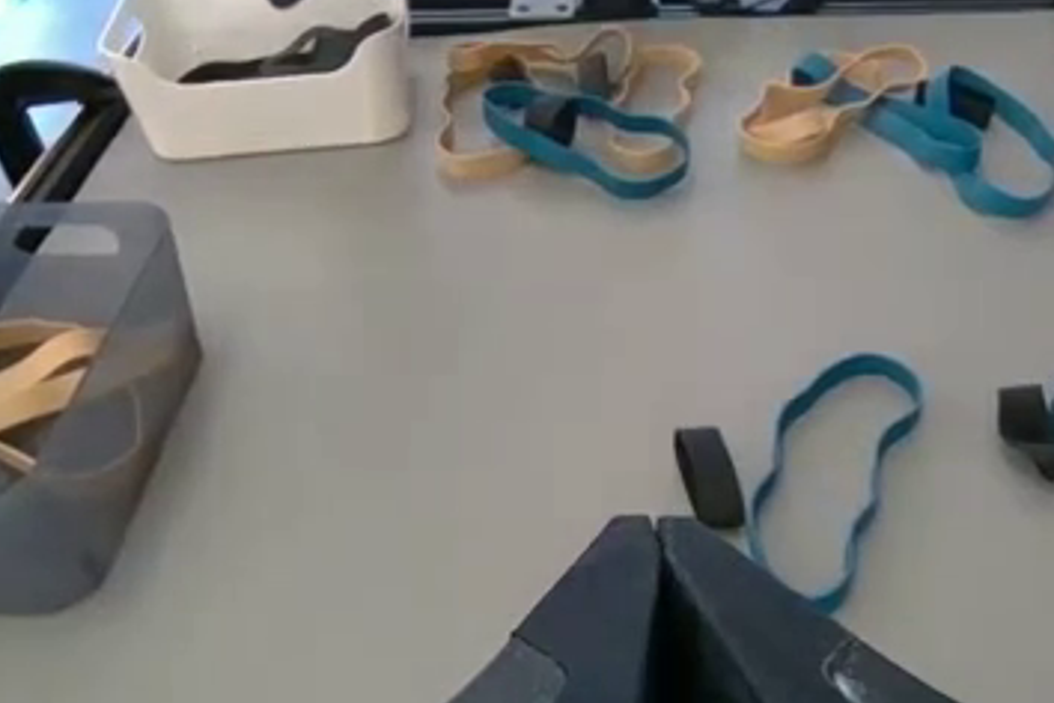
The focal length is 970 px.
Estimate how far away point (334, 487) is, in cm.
44.8
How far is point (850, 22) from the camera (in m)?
0.751
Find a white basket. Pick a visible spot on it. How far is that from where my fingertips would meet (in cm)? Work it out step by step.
Where the fingertips would meet: at (651, 565), depth: about 11.0 cm
White basket: at (192, 16), depth: about 71.6 cm
Forward = object depth - fingertip depth = 71.6 - 11.0 = 60.6 cm
Right of the fingertips: about -28.7 cm
Down from the fingertips: about -30.3 cm
Distance = sqrt(forward^2 + right^2 + down^2) = sqrt(60.6^2 + (-28.7)^2 + (-30.3)^2) = 73.6 cm
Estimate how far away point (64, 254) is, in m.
0.502
